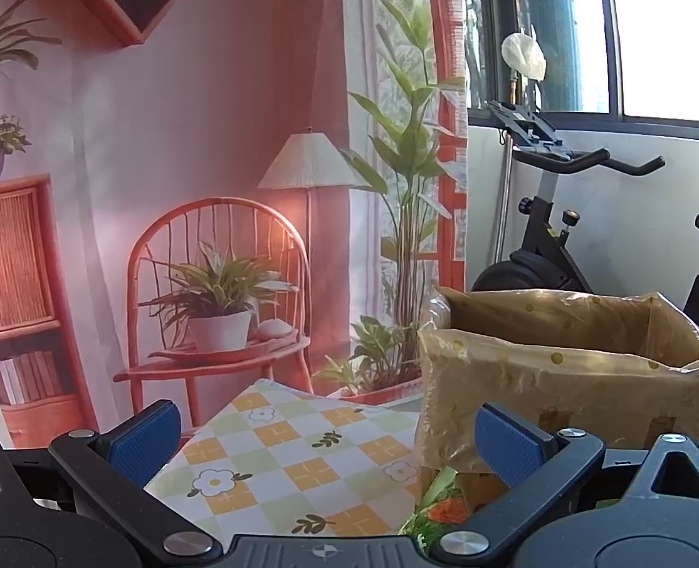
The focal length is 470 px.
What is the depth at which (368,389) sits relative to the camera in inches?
48.79

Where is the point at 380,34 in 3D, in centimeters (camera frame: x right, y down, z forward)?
(8.1, -60.2, 101.9)

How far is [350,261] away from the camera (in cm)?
112.2

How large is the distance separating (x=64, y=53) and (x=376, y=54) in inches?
27.34

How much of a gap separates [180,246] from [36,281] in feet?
1.001

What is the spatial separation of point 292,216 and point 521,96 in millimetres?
1263

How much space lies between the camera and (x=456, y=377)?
39.7 centimetres

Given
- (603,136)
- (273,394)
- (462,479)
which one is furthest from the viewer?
(603,136)

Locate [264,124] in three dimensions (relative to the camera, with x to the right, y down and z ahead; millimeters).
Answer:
(-175, -333, 929)

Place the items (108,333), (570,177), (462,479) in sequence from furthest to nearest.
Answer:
(570,177)
(108,333)
(462,479)

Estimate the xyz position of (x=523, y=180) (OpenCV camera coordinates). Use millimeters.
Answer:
(680, -404, 1713)

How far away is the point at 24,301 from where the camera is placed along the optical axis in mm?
748

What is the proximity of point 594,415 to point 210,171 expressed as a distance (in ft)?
2.630

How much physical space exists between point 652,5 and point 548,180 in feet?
2.665

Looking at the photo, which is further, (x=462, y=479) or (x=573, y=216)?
(x=573, y=216)

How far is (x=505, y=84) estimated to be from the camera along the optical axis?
68.82 inches

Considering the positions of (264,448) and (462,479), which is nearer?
(462,479)

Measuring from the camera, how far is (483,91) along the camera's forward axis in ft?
5.981

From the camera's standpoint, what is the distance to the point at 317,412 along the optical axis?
2.327 ft

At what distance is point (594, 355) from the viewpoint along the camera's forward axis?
13.87 inches

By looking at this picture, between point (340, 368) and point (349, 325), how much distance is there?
11.6 centimetres

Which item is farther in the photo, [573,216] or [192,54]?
[573,216]

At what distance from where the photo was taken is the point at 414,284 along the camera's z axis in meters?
1.243
